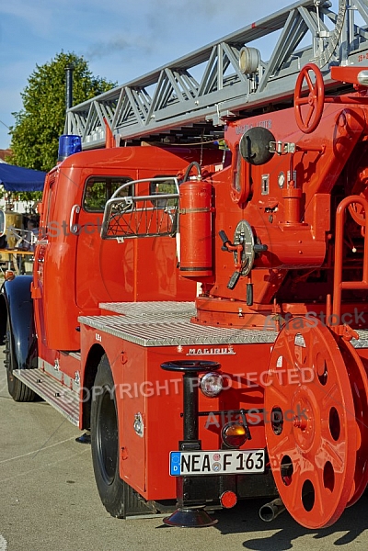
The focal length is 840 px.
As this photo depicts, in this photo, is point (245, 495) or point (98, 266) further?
point (98, 266)

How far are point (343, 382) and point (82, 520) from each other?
7.39 feet

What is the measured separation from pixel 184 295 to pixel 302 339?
132 inches

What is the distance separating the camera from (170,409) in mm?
4543

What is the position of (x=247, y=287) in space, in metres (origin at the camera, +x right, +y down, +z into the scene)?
(0.37, 0.07, 4.95)

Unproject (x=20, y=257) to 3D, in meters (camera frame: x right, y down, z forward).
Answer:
(-3.12, -0.34, 16.11)

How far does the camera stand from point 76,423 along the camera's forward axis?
615 centimetres

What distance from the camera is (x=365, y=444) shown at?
12.6 feet

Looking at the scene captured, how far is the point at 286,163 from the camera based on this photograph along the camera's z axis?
15.7 feet

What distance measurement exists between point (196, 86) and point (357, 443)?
17.3ft

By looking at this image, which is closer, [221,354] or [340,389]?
[340,389]

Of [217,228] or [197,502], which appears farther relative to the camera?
[217,228]

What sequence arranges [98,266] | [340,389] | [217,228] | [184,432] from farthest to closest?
[98,266]
[217,228]
[184,432]
[340,389]

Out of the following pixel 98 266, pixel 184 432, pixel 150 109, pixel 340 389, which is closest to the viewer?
pixel 340 389

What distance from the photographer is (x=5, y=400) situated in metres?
9.12

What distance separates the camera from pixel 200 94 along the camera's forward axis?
7914 mm

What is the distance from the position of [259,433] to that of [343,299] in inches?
39.6

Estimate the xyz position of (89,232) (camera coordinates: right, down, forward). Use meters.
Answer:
(-0.82, -0.37, 7.33)

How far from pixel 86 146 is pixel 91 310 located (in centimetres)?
602

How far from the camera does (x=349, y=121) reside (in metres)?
4.33

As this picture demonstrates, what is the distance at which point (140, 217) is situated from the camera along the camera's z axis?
290 inches

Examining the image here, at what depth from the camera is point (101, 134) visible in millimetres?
12219

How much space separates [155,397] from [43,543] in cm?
113
